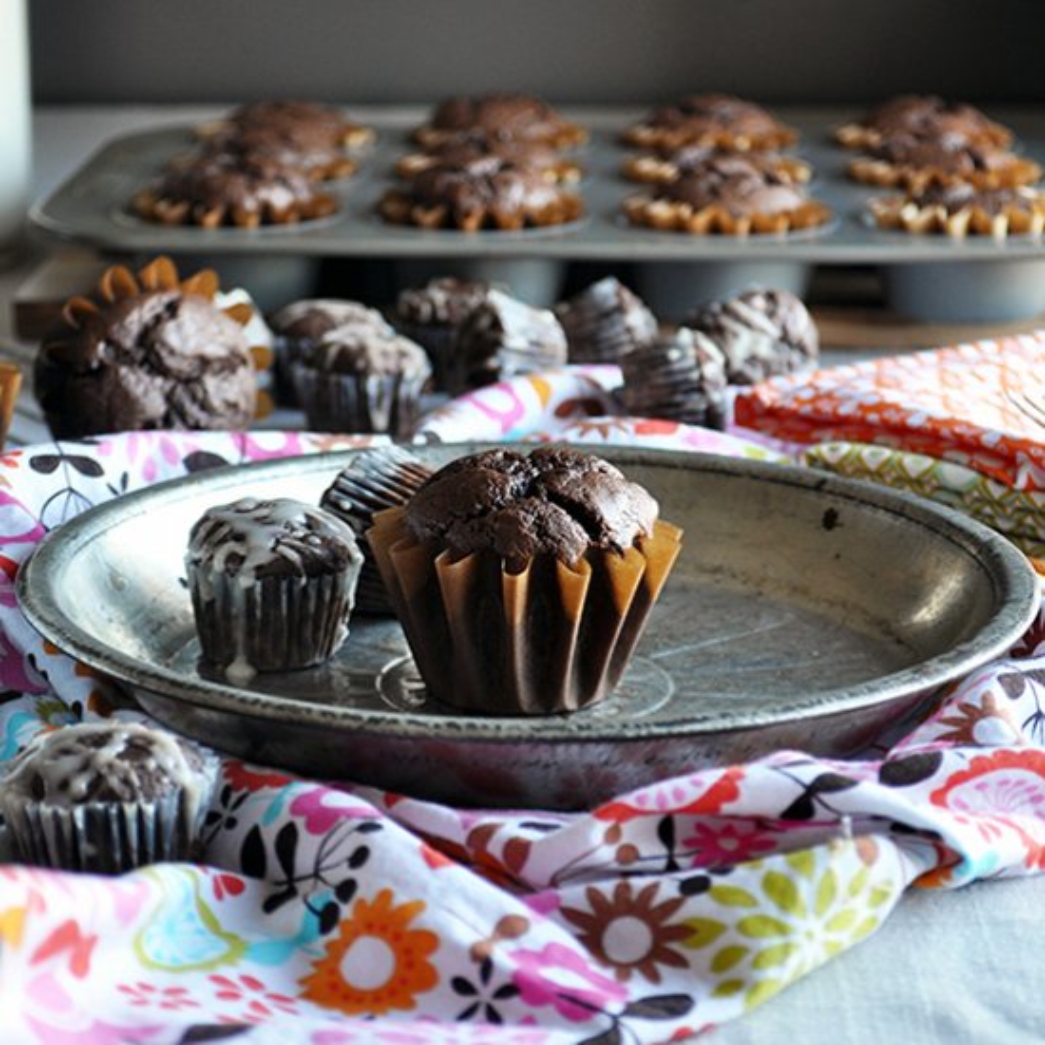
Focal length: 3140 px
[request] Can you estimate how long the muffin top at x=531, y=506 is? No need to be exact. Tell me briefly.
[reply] Approximately 6 cm.
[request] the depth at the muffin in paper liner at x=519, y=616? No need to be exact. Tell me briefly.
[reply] Roughly 75 cm.
